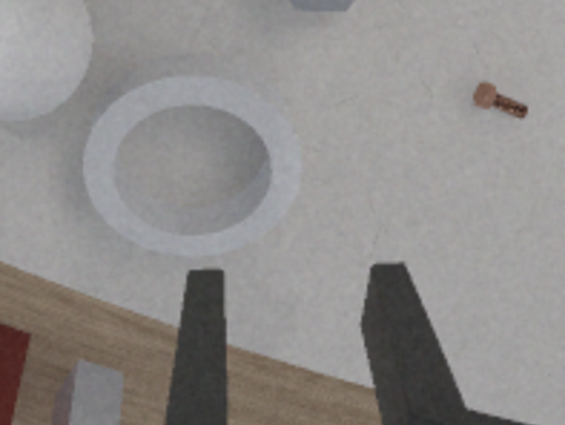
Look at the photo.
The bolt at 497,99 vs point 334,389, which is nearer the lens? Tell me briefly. The bolt at 497,99.
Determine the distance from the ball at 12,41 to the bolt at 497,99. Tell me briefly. Around 23 centimetres, point to point.
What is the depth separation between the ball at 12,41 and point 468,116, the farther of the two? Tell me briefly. 12 centimetres, approximately.
